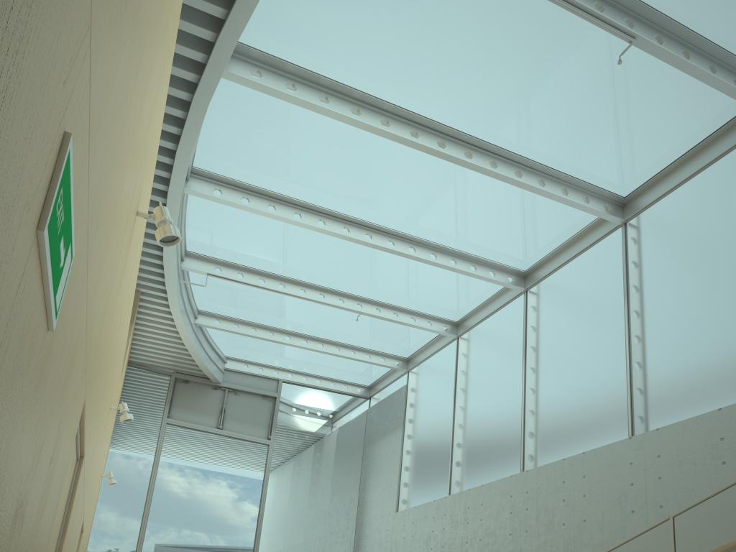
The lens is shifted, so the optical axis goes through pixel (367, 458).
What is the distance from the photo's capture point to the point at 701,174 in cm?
590

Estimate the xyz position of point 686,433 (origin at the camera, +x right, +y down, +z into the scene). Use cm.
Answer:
(283, -23, 544)

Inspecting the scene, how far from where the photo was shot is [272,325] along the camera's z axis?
1021 centimetres

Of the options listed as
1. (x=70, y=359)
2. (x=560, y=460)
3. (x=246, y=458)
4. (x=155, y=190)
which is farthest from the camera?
(x=246, y=458)

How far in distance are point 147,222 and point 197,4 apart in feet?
9.76

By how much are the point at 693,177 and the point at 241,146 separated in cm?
450

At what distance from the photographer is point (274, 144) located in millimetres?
6134

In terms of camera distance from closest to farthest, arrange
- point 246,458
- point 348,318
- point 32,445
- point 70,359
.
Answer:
point 32,445
point 70,359
point 348,318
point 246,458

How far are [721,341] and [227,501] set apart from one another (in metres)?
8.27

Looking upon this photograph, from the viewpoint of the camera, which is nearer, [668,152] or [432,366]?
[668,152]

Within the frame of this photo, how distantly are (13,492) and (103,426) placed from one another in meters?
4.29

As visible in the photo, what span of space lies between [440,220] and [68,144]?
22.9 ft

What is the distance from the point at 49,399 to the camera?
3.94 ft

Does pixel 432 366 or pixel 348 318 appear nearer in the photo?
pixel 348 318

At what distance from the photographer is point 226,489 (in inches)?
439

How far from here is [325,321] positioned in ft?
32.7

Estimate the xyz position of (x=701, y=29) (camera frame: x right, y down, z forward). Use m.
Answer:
(2.59, -3.33, 4.74)

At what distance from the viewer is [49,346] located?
106 cm

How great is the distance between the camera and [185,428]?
11.1 m

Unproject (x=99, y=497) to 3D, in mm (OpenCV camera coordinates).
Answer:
(-4498, 641, 10232)

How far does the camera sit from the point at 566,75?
5.19 metres

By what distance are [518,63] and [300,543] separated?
8443 millimetres
